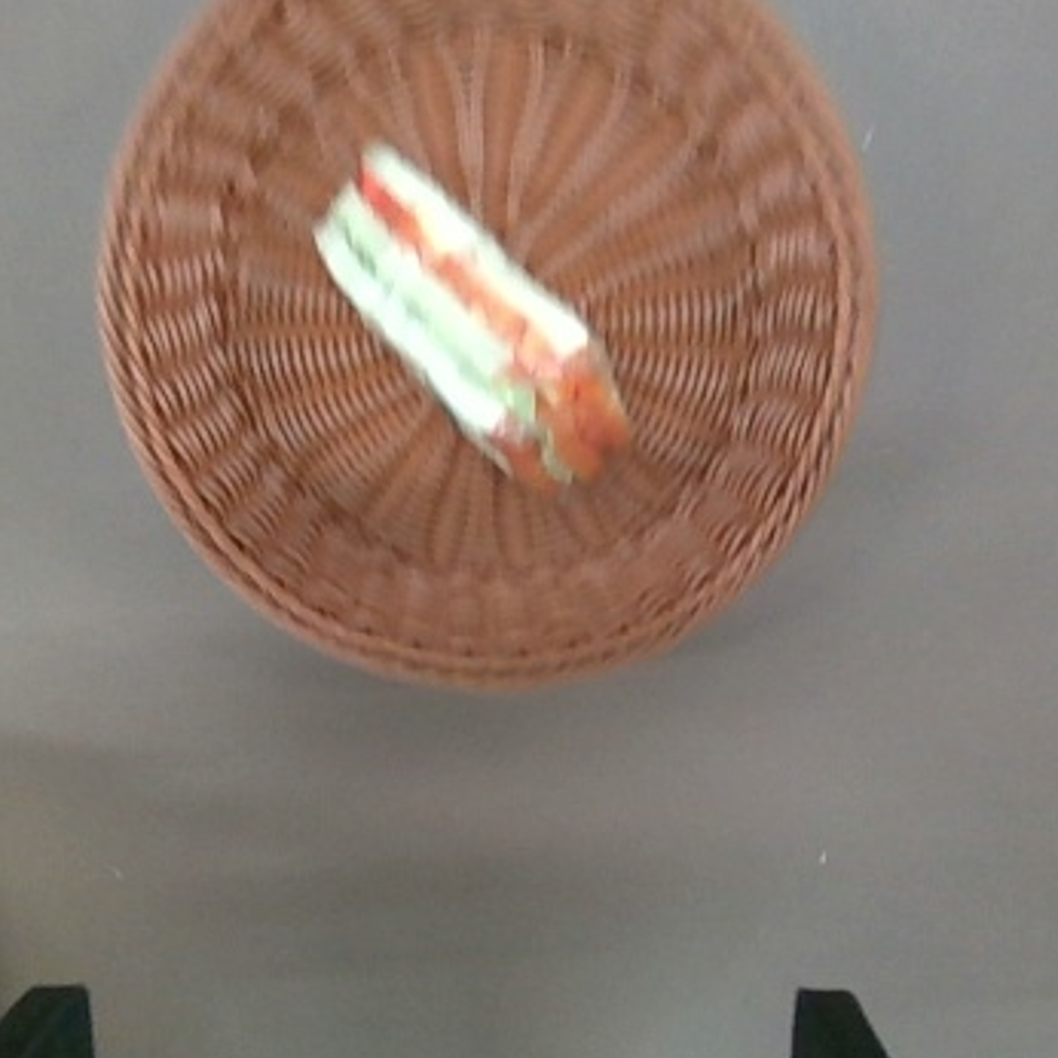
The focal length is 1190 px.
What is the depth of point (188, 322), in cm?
47.3
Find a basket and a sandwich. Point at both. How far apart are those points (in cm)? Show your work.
Basket: at (215, 368), depth: about 48.7 cm
Sandwich: at (472, 316), depth: about 39.5 cm
Difference in the image plane: about 11.1 cm
Depth difference = 48.7 - 39.5 = 9.2 cm
Total distance = sqrt(difference in the image plane^2 + depth difference^2) = sqrt(11.1^2 + 9.2^2) = 14.4 cm
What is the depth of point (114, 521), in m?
0.528
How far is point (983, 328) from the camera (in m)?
0.499
